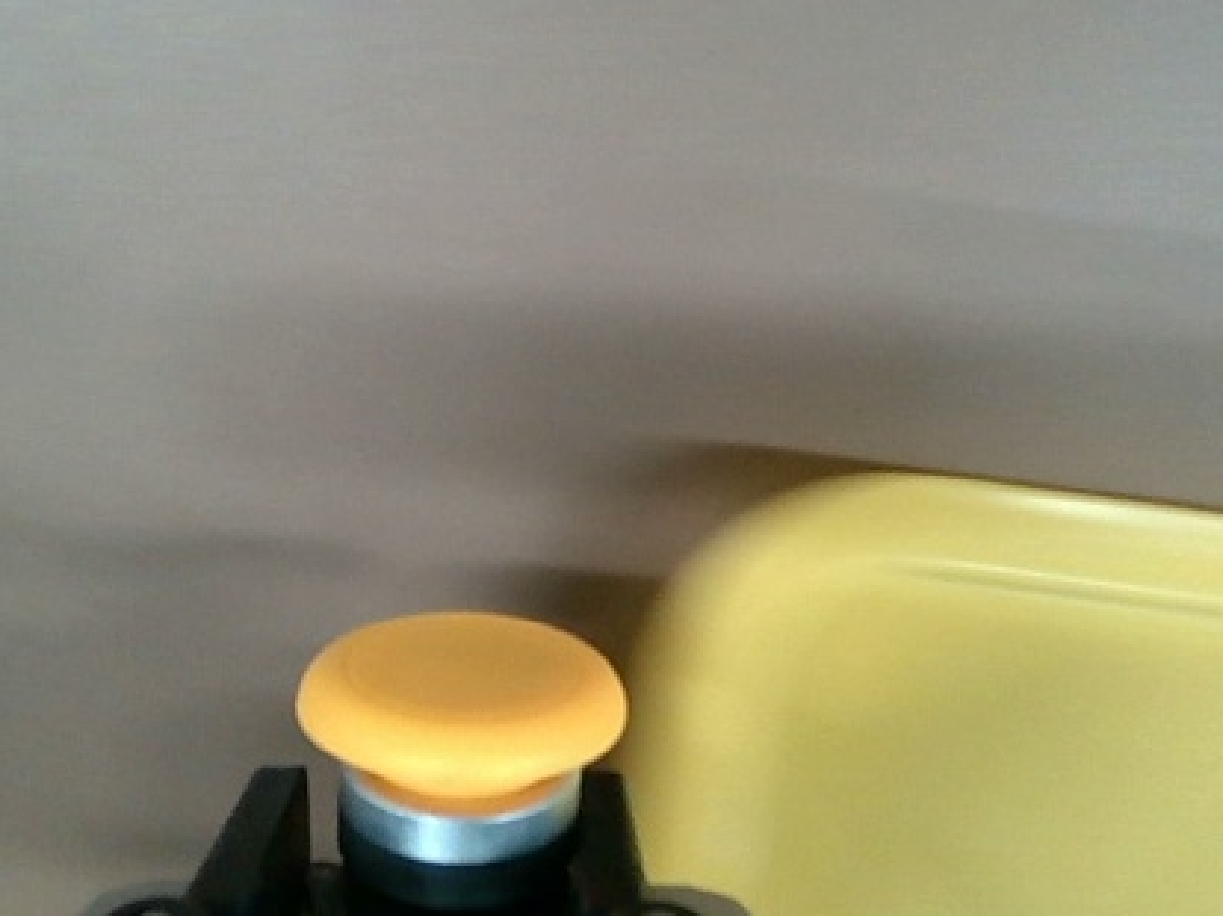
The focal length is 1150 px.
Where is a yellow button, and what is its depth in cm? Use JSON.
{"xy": [450, 707], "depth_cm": 12.8}
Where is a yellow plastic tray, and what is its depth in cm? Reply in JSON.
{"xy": [1109, 752], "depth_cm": 19.8}
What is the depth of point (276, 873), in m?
0.138
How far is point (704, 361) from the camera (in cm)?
18.6
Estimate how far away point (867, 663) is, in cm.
19.4
